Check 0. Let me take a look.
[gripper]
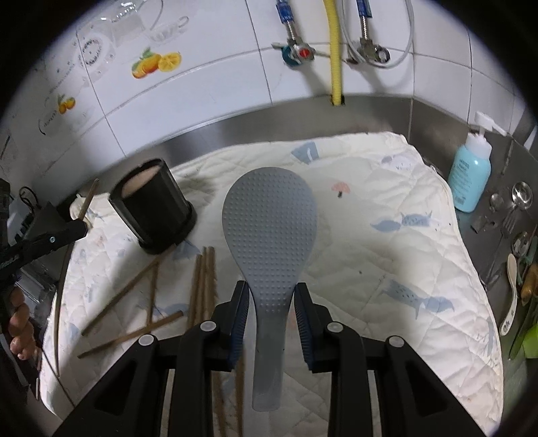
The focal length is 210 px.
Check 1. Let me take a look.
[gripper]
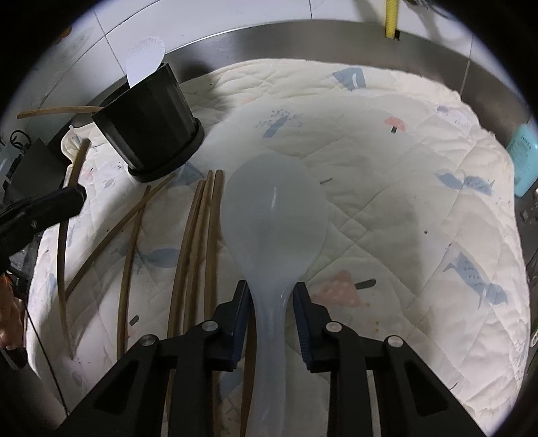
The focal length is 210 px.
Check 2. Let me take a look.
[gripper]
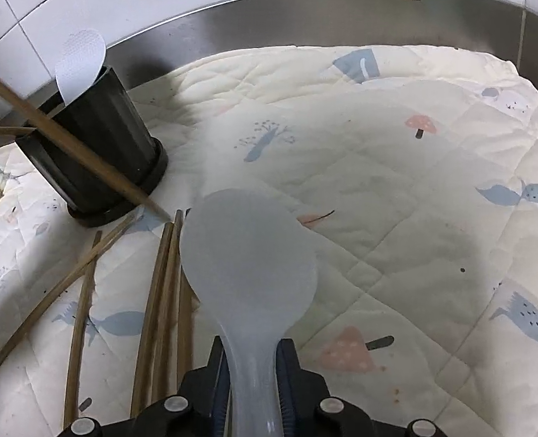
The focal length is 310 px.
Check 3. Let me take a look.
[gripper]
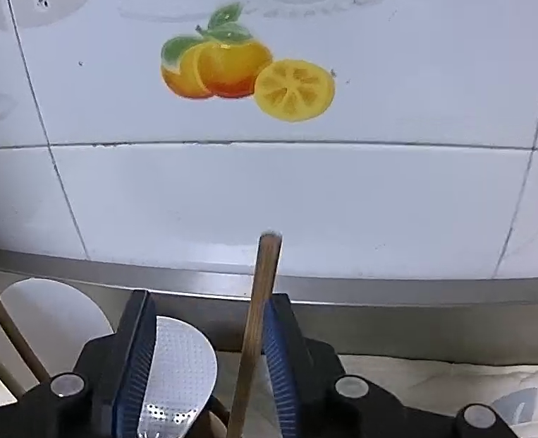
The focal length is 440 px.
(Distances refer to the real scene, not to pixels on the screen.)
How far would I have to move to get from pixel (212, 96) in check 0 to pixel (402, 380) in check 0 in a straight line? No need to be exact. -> About 42 centimetres apart.
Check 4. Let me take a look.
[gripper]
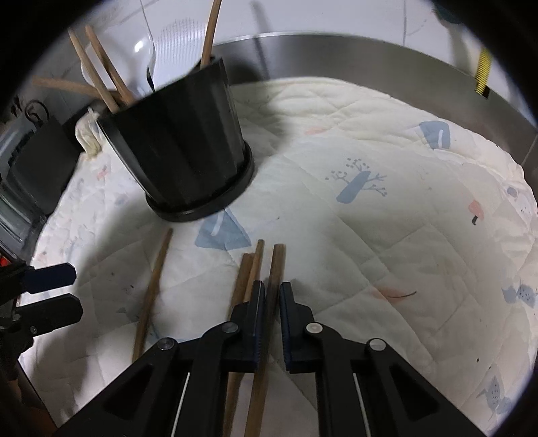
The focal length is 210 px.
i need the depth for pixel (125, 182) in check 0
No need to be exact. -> I'd say 27 centimetres.
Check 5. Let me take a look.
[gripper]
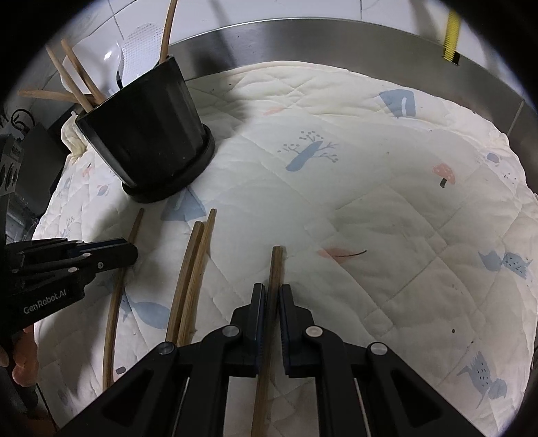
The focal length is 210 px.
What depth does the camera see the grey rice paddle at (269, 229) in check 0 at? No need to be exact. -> The depth is 14 centimetres.
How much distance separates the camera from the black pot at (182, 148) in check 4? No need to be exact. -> It's about 12 centimetres away.
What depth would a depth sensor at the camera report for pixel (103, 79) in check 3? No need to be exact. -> The camera is 24 centimetres from pixel (103, 79) in check 3.
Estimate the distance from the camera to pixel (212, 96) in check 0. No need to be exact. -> About 31 centimetres from the camera.
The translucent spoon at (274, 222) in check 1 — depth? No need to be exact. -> Somewhere near 15 centimetres.
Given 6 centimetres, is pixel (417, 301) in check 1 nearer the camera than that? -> no
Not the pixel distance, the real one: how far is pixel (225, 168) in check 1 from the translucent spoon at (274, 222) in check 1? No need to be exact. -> Around 8 centimetres.
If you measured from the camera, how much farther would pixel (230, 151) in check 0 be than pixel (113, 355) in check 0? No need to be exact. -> About 18 centimetres further away.
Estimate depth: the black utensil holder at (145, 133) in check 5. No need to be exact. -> That's 13 centimetres.
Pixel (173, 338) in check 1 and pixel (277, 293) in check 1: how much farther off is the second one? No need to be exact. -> By about 5 centimetres.
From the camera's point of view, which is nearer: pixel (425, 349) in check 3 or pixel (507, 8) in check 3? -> I'd say pixel (507, 8) in check 3.
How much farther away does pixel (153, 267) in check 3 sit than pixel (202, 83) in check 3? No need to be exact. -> Pixel (153, 267) in check 3 is farther by 10 centimetres.
